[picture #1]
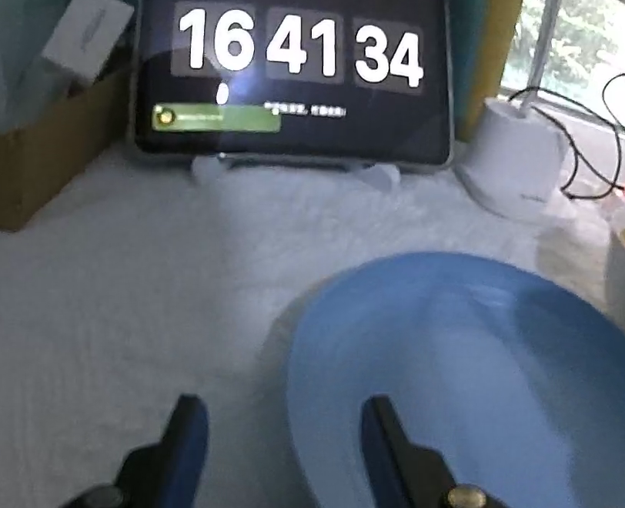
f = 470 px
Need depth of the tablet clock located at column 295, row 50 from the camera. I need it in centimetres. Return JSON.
{"answer_cm": 32.7}
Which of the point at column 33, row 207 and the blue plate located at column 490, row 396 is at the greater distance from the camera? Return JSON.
{"answer": "point at column 33, row 207"}
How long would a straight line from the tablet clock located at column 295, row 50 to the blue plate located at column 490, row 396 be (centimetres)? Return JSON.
{"answer_cm": 26.8}
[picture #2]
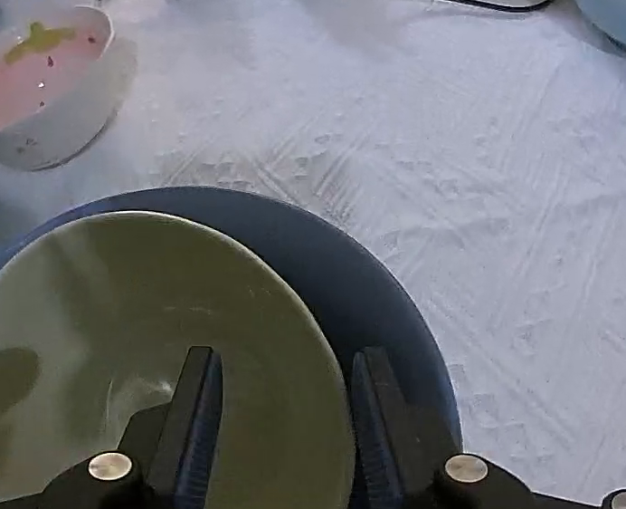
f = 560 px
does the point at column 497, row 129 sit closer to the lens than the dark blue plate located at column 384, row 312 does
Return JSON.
{"answer": false}
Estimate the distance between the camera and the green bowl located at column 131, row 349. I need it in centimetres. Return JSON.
{"answer_cm": 15.4}
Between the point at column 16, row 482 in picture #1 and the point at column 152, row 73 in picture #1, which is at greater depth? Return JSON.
{"answer": "point at column 152, row 73 in picture #1"}
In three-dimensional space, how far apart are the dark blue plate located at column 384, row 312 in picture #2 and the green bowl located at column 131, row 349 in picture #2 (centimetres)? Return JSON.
{"answer_cm": 7.3}
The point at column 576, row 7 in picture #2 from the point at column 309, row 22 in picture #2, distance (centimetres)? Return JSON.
{"answer_cm": 18.8}
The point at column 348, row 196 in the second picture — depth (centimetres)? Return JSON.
{"answer_cm": 26.6}
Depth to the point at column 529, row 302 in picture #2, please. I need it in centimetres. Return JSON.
{"answer_cm": 21.9}
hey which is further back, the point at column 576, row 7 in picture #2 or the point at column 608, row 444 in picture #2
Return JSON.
{"answer": "point at column 576, row 7 in picture #2"}
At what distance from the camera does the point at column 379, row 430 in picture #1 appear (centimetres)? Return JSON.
{"answer_cm": 10.2}
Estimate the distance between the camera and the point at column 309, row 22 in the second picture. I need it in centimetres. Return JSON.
{"answer_cm": 35.4}
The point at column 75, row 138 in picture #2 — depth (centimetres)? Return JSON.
{"answer_cm": 28.9}
